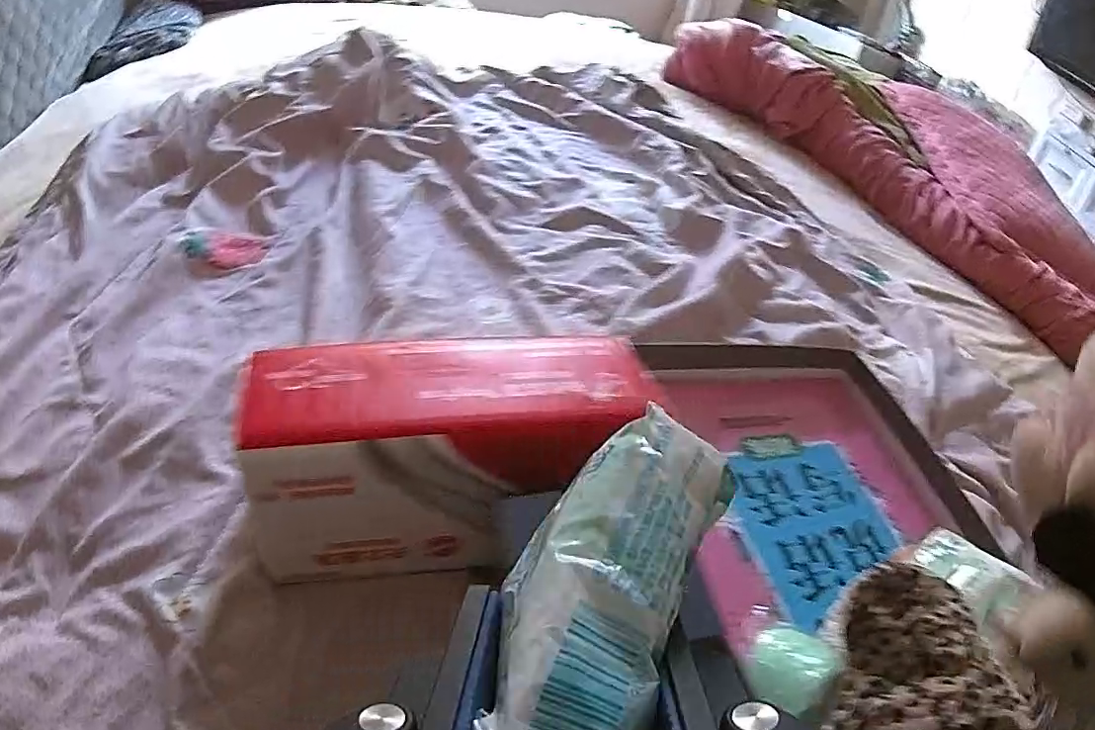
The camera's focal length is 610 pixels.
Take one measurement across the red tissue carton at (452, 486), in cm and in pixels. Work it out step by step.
Real size ≈ 10.0 cm
Opposite edges: (442, 340), (458, 567)
Apparent size = sqrt((458 - 442)^2 + (567 - 340)^2) = 228 px
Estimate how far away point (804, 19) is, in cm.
233.4
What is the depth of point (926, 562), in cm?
27.4
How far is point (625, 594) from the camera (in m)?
0.095
